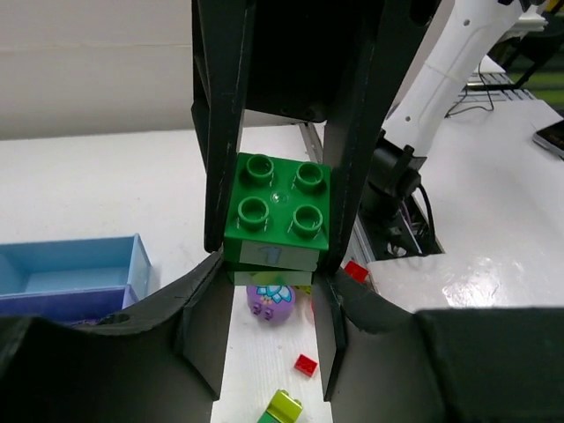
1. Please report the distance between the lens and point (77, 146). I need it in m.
0.642
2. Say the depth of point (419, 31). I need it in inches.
3.9
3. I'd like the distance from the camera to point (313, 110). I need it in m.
0.155
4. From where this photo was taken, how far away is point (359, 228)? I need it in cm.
56.2
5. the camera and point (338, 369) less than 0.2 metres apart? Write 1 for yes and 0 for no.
1
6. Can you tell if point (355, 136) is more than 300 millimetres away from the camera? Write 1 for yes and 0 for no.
0
